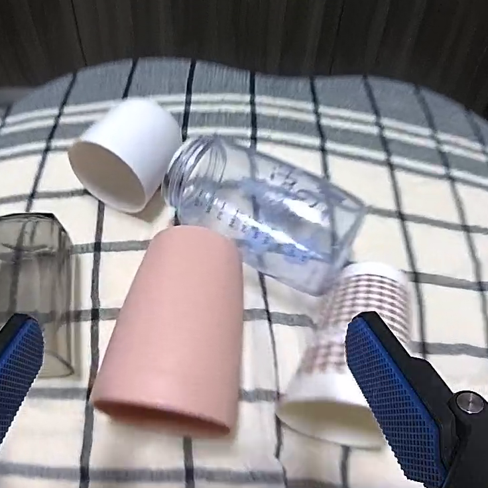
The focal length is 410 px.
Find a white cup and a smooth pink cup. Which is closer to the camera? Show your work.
White cup: at (119, 160), depth: about 26.5 cm
Smooth pink cup: at (174, 352), depth: about 18.0 cm
Depths: 18.0 < 26.5
Answer: smooth pink cup
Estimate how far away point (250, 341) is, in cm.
24.7
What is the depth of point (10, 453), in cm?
20.1
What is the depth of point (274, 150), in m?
0.345
